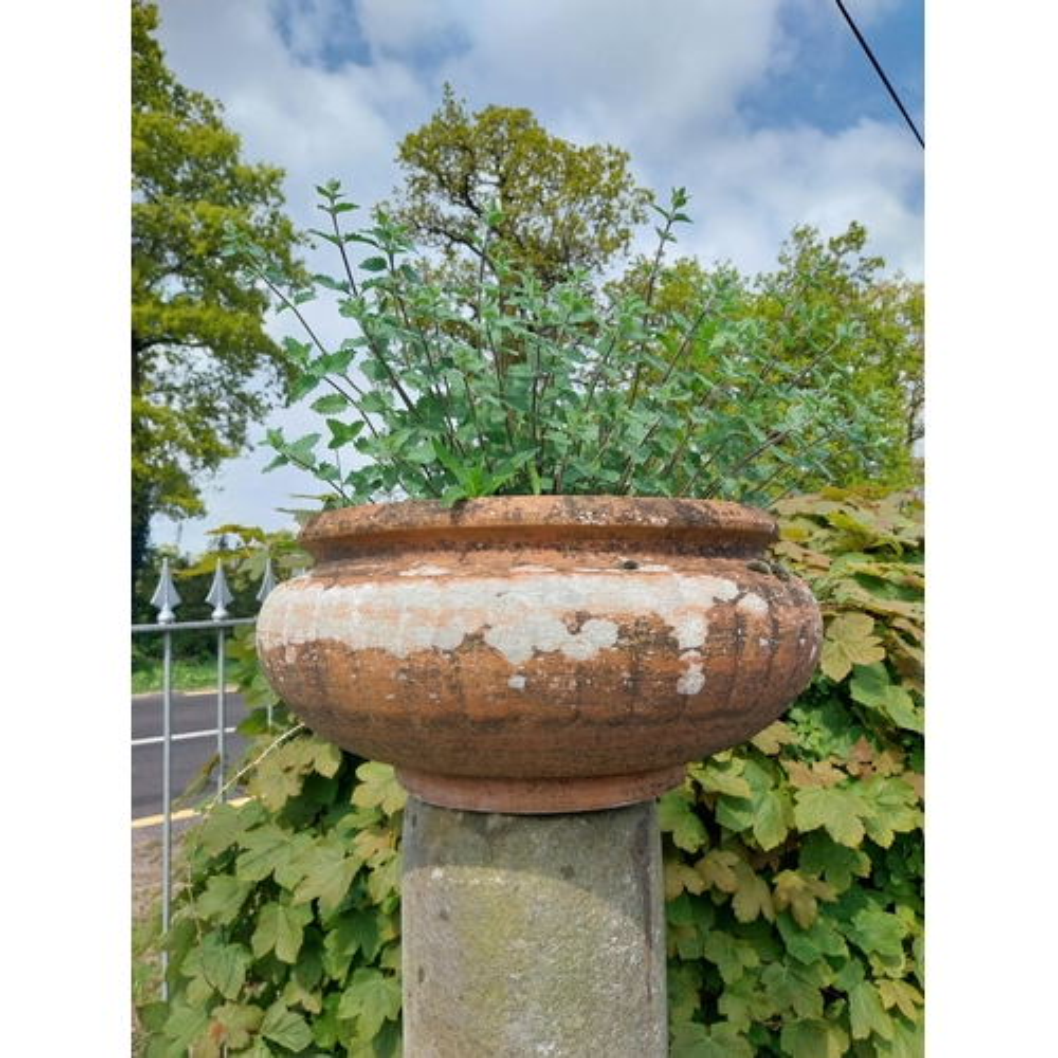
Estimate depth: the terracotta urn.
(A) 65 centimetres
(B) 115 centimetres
(B) 115 centimetres
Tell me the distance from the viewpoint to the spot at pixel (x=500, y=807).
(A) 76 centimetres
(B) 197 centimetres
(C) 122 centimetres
(C) 122 centimetres
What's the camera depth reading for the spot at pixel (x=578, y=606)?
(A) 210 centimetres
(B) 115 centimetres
(B) 115 centimetres
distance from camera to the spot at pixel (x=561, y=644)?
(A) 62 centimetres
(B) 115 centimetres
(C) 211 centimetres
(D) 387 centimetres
(B) 115 centimetres
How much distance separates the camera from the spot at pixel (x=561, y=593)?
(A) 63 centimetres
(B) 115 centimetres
(B) 115 centimetres
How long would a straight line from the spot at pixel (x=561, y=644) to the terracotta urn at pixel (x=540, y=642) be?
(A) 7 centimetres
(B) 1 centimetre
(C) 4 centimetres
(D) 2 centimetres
(D) 2 centimetres
